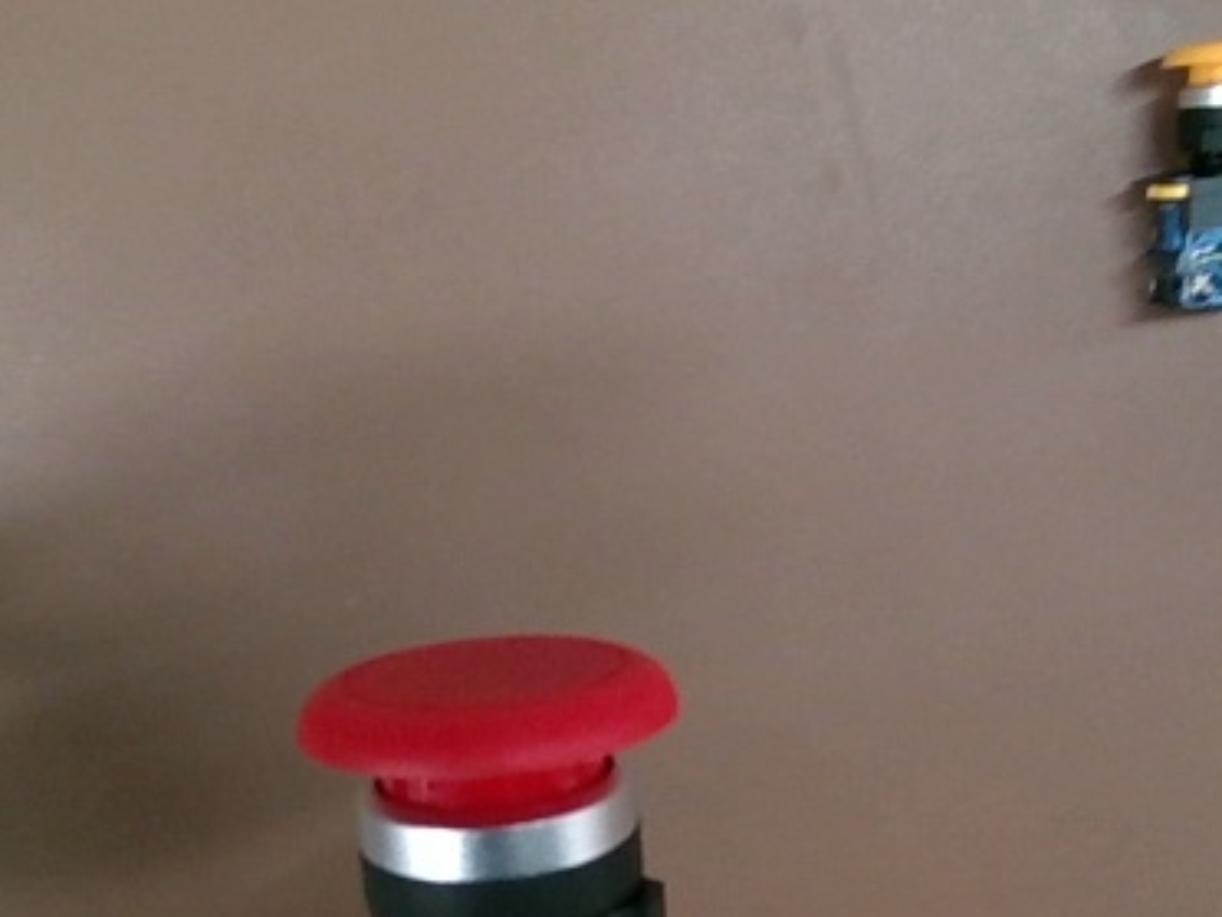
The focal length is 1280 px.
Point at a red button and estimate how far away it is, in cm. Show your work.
Location: (500, 731)
Edge pixels: (300, 729), (658, 729)
Apparent size = 658 - 300 = 358 px
Physical size ~ 3.6 cm
Depth = focal length * physical size / apparent size = 1280 * 3.6 / 358 = 12.9 cm
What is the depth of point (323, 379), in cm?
42.0
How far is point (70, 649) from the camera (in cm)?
44.5
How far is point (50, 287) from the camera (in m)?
0.411
